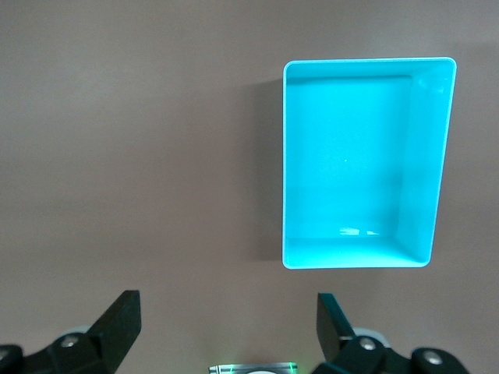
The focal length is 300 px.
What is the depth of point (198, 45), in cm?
51.3
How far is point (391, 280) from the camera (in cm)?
61.4
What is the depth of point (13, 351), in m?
0.10
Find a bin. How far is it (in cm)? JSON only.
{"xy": [347, 156], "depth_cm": 55.2}
